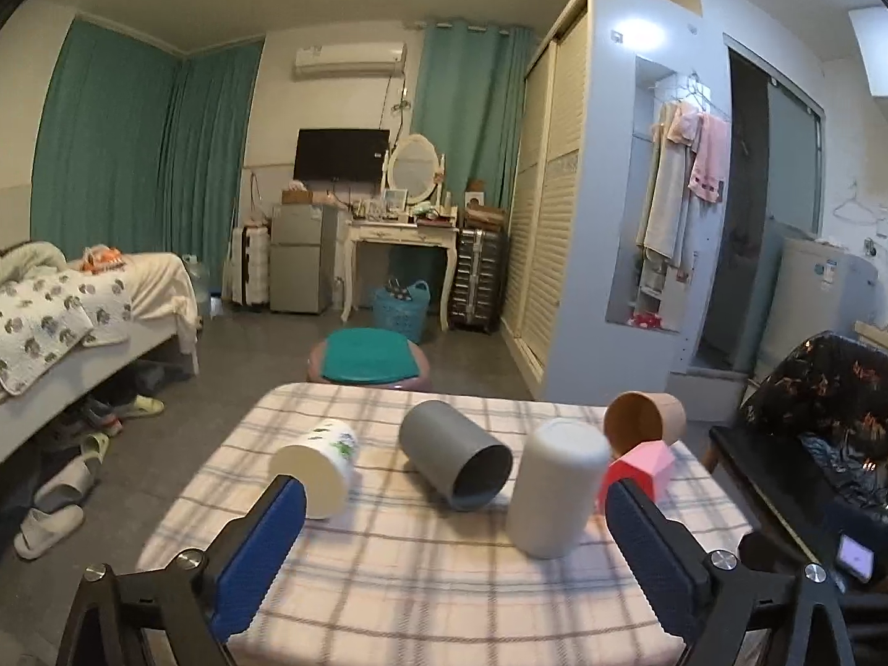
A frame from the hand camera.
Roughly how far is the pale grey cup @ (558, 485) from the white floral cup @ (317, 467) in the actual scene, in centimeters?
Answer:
~18.4 cm
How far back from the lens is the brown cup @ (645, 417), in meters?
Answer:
~0.466 m
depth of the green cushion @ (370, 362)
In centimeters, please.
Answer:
~74.6 cm
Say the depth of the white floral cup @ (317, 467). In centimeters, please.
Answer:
~28.0 cm
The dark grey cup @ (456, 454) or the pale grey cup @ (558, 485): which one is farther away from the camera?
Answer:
the dark grey cup
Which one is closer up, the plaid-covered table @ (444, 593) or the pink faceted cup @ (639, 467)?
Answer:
the plaid-covered table
